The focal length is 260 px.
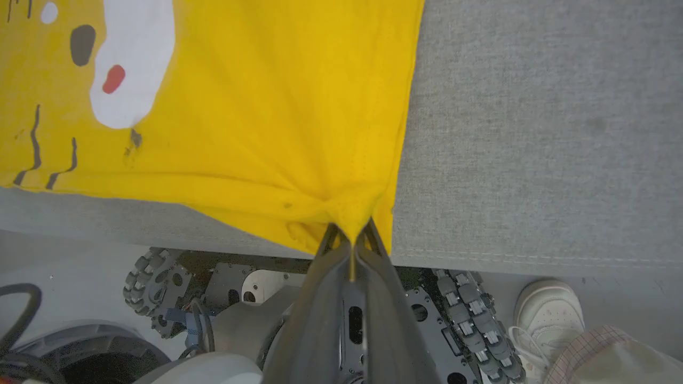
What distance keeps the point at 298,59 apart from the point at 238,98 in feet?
0.12

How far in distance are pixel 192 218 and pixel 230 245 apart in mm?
36

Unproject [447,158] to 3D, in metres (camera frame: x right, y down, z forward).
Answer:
(0.050, -0.016, 0.125)

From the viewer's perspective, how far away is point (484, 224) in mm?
124

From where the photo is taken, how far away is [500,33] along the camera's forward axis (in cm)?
11.0

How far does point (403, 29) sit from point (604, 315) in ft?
1.96

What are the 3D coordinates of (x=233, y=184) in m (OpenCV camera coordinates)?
(-0.057, -0.004, 0.140)

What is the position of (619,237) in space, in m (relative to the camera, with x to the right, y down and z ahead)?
(0.120, 0.019, 0.108)

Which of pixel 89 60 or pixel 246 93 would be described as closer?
pixel 246 93

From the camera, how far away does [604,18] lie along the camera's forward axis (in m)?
0.10

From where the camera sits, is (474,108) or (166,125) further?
(166,125)

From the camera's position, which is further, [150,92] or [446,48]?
[150,92]

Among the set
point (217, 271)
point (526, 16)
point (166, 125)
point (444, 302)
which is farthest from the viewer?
point (217, 271)

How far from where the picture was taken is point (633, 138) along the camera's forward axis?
10.2 centimetres

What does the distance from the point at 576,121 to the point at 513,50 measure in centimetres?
4.0

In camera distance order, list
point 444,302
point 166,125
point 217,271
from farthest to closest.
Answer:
point 217,271
point 444,302
point 166,125

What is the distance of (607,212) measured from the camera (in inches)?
4.26

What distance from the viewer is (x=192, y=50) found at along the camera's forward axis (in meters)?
0.14

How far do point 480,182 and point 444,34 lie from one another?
6.9 centimetres

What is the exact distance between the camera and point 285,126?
13.1 centimetres

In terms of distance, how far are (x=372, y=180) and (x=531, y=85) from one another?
79mm

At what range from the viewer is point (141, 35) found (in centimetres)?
15.2

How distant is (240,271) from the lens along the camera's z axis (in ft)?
1.47
